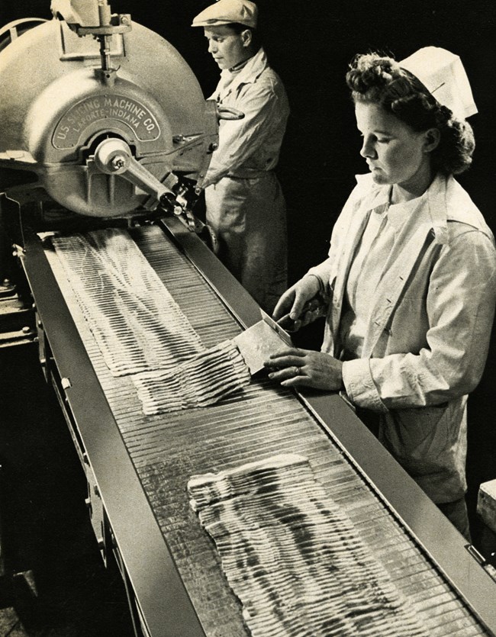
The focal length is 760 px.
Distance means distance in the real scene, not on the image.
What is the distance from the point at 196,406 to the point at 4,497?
1296 mm

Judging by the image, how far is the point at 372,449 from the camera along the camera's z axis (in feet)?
5.78

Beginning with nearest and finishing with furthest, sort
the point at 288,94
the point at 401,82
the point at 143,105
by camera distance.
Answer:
the point at 401,82, the point at 143,105, the point at 288,94

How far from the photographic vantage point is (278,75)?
3959mm

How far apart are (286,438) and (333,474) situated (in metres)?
0.16

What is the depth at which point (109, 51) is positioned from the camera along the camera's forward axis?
2.23m

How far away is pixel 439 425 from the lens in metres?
2.09

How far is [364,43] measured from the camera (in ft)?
12.0

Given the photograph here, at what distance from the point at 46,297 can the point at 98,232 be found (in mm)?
504

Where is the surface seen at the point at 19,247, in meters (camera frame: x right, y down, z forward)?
(-0.80, -0.25, 2.68)

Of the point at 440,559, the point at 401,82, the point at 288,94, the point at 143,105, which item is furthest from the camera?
the point at 288,94

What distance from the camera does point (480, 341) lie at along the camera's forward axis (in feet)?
6.28

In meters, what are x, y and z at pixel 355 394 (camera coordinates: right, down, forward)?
(0.28, 0.20, 2.00)

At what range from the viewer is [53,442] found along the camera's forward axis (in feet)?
9.39

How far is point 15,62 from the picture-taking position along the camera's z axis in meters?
2.26

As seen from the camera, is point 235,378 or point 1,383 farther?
point 1,383

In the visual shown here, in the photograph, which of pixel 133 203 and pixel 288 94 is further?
pixel 288 94

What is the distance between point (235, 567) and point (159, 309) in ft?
3.43

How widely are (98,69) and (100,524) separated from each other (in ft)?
4.29

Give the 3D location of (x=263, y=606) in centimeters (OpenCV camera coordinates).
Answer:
(3, 51, 136)

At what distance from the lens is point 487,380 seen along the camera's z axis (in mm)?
3447

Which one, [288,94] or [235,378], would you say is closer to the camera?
[235,378]

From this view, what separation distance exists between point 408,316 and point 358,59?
706 mm
